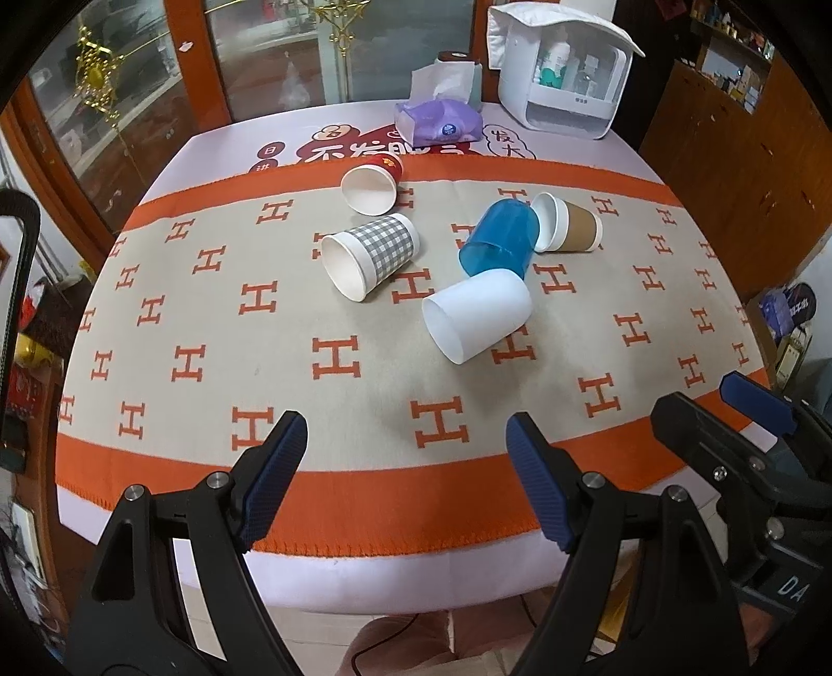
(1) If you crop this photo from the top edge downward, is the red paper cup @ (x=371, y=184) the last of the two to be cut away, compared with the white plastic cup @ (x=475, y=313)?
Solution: no
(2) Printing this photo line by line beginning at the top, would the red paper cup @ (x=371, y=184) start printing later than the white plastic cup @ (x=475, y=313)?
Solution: no
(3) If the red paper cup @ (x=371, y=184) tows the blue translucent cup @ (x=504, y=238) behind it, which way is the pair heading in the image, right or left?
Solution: left
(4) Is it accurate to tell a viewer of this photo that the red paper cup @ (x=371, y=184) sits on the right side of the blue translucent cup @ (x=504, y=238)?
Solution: no
